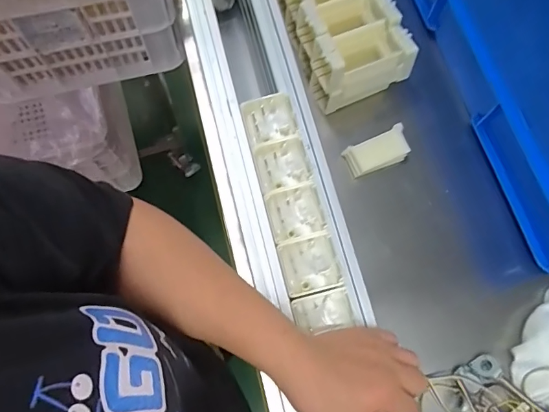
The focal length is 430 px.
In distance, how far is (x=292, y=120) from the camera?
42.2 centimetres

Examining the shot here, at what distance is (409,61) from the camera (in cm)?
54.4

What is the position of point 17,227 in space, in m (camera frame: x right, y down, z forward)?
(-0.134, 0.011, 0.222)

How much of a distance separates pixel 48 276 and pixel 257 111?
0.268 m

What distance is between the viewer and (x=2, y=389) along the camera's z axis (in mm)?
175

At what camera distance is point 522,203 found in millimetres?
557

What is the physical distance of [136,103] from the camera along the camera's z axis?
4.830 feet

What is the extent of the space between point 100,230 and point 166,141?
1061 mm

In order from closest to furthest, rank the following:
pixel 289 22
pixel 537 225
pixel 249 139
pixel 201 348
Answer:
1. pixel 249 139
2. pixel 537 225
3. pixel 289 22
4. pixel 201 348

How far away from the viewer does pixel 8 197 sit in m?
0.224

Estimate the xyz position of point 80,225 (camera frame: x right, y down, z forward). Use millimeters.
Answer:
(-125, 13, 275)

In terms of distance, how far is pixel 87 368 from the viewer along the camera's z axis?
21.1cm

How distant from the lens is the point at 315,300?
15.30 inches

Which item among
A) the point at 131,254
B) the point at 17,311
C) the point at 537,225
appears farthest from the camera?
the point at 537,225

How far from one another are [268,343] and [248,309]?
0.030 meters

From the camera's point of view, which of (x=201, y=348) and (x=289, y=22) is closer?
(x=289, y=22)

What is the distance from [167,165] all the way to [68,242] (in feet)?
3.720

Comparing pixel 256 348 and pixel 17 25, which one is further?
pixel 17 25

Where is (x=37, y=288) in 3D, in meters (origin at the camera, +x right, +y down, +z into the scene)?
(-0.126, 0.044, 0.227)

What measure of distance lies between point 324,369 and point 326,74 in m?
0.358

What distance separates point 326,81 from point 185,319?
13.59 inches

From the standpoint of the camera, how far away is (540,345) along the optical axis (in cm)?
48.2

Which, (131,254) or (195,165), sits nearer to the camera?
(131,254)
